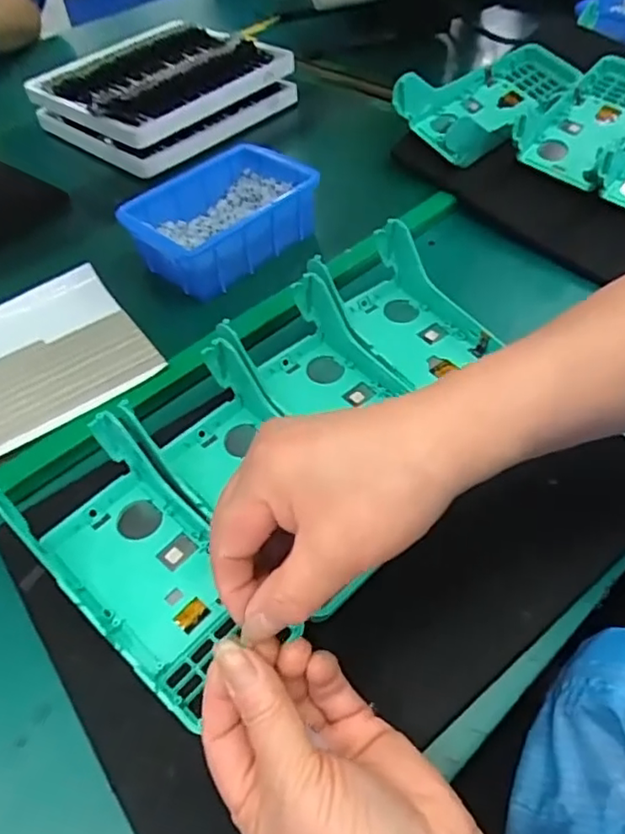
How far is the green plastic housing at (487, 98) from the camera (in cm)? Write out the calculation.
Edge pixels: (419, 139), (543, 47)
Real size ~ 14.4 cm
Apparent size = sqrt((543 - 419)**2 + (139 - 47)**2) = 154 px
Focal length ~ 600 px
Distance from the camera = focal length * real size / apparent size = 600 * 14.4 / 154 = 56.1 cm
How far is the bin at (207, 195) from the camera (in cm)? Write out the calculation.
Edge pixels: (145, 264), (316, 171)
Real size ~ 16.5 cm
Apparent size = sqrt((316 - 145)**2 + (264 - 171)**2) = 195 px
Distance from the camera = focal length * real size / apparent size = 600 * 16.5 / 195 = 50.8 cm
